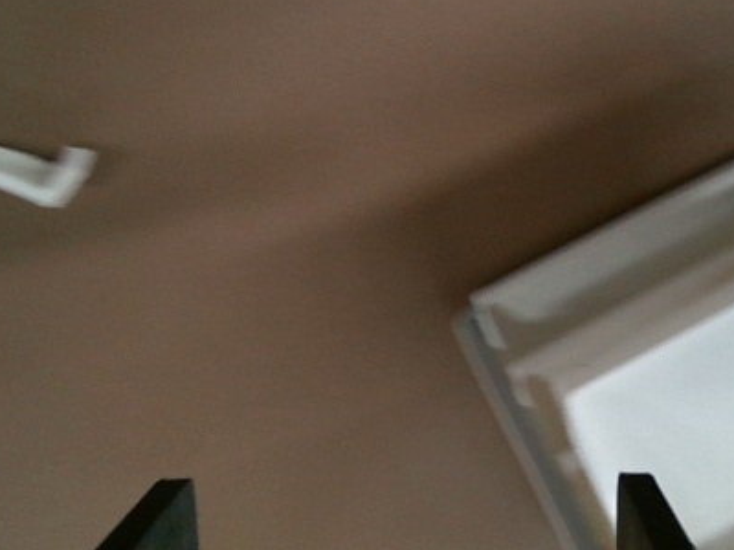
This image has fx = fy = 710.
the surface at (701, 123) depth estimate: 0.444 meters.
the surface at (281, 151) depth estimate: 0.400 meters.
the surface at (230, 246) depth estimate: 0.426 meters.
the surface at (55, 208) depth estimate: 0.393 meters.
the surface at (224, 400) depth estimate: 0.483 meters.
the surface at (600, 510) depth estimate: 0.341 meters.
